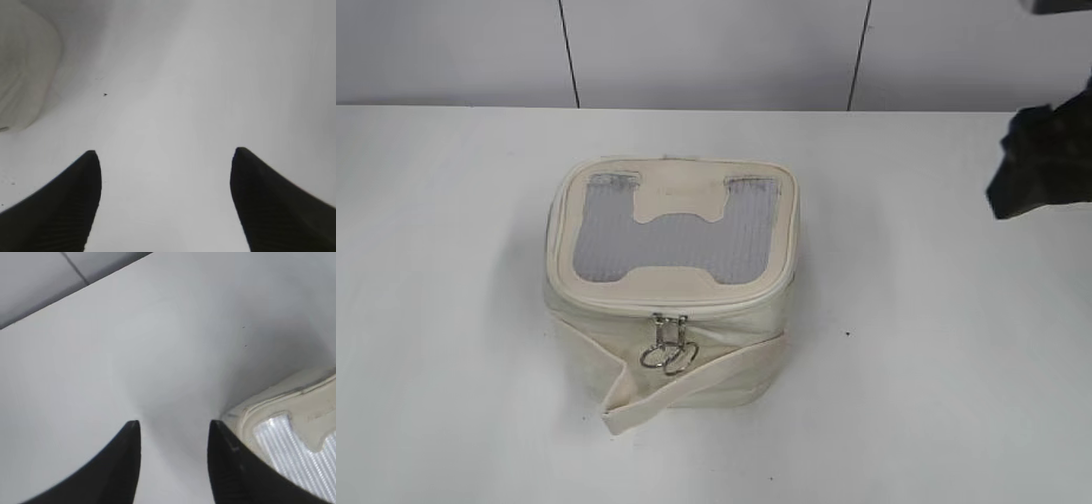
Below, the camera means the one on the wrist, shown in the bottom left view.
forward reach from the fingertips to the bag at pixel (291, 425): 12.3 centimetres
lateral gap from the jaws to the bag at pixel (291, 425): 11.9 centimetres to the right
